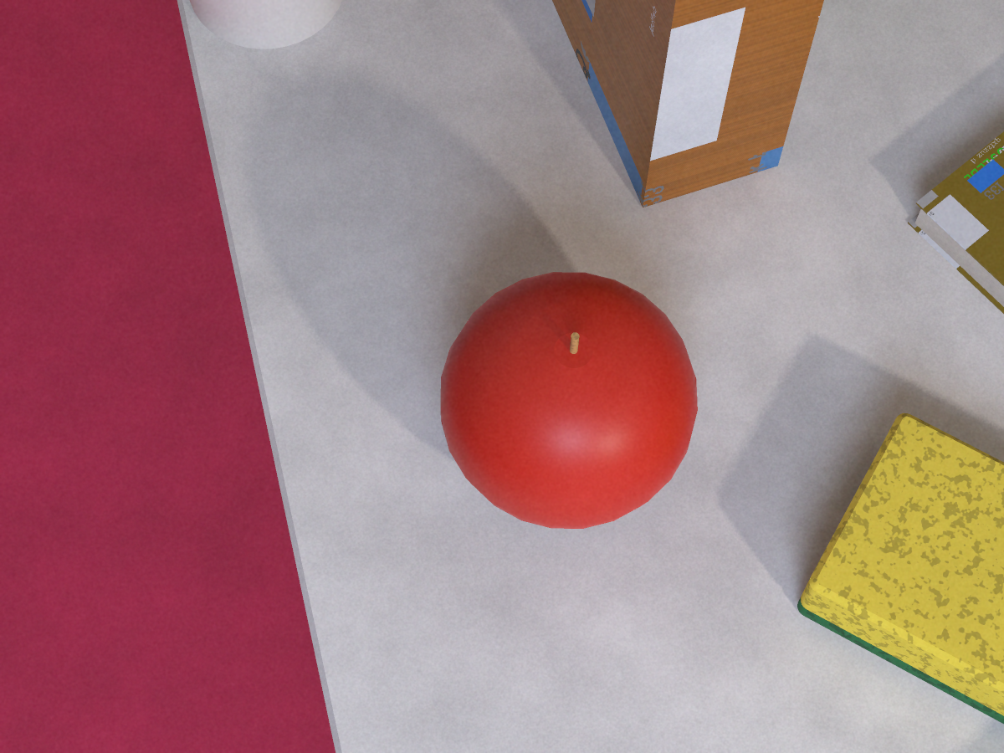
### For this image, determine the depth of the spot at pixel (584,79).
28.9in.

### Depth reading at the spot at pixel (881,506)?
25.0in.

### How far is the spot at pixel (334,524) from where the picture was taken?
26.0in.

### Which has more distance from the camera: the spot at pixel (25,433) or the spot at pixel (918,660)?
The spot at pixel (25,433).

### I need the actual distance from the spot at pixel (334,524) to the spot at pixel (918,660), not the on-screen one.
7.7in.

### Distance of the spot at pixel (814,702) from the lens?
25.1in.

